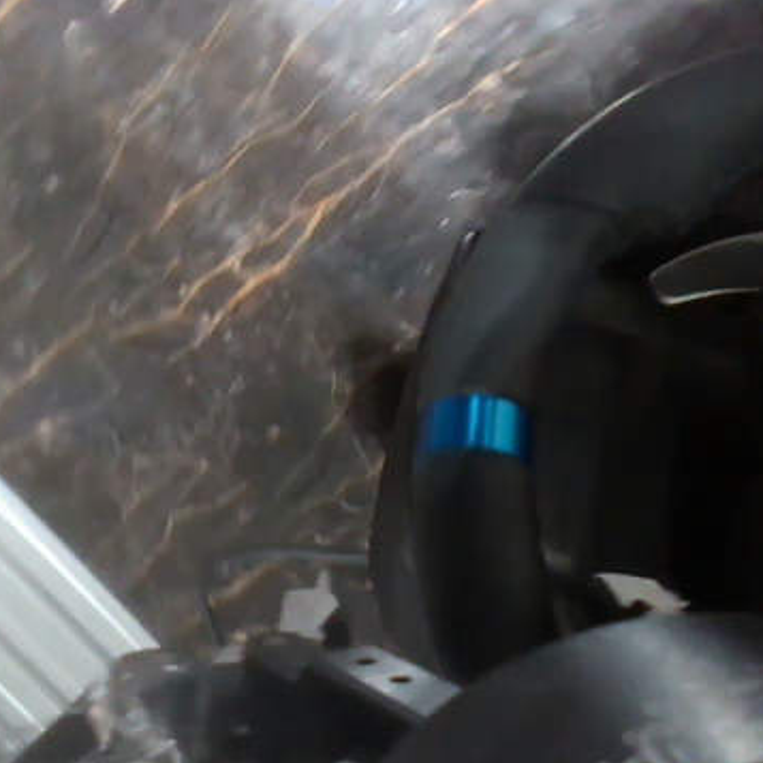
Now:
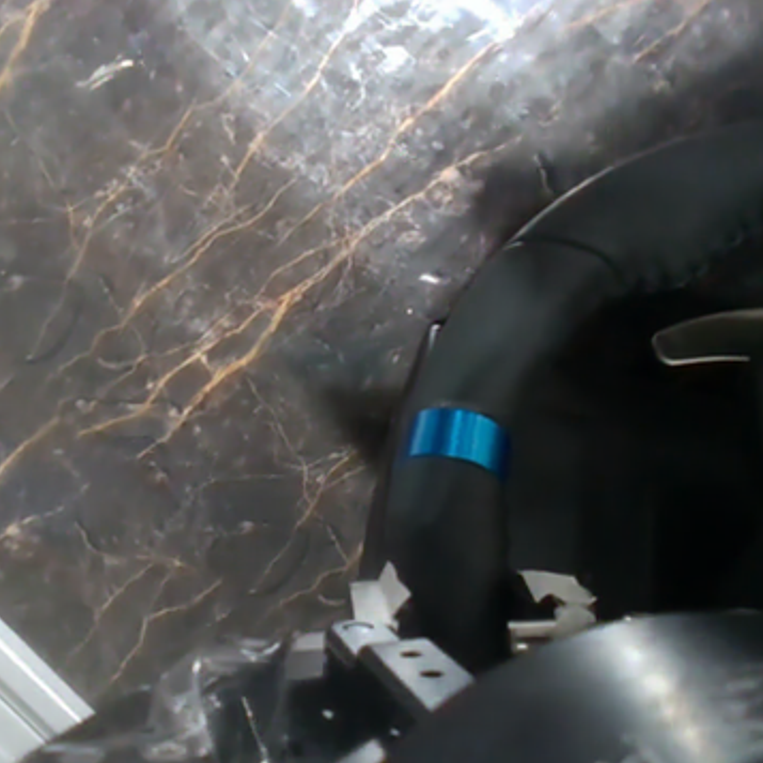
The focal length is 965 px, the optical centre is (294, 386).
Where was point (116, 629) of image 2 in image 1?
[143, 527]
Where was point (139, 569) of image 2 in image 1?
[168, 470]
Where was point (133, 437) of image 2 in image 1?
[165, 341]
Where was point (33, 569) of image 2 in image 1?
[63, 466]
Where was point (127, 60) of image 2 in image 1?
out of view
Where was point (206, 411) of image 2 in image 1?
[238, 318]
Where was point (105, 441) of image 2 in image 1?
[138, 344]
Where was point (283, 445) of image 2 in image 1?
[313, 354]
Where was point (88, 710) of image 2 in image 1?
[114, 604]
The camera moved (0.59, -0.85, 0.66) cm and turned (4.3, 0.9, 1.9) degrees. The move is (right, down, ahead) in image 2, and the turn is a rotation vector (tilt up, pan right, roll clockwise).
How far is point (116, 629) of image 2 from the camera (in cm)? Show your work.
Same point in image 1: (143, 527)
Lens distortion: small
Corrected for the turn = (143, 527) rotated by (-4.3, -0.9, -1.9) degrees = (131, 608)
Disparity in y = 608 - 629 = -21 px
Pixels from centre = 608 - 386 = 222 px
Depth = (focal length * move down - pixels from centre * move ahead) / disparity = (965 * (-0.85) - 222 * 0.66) / (-21) = (-820.25 - 146.52) / (-21) = -966.77 / (-21) = 46.0 cm
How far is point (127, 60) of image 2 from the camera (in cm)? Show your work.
Same point in image 1: out of view, so can't triangulate
Depth by eye ≈ 37.2 cm
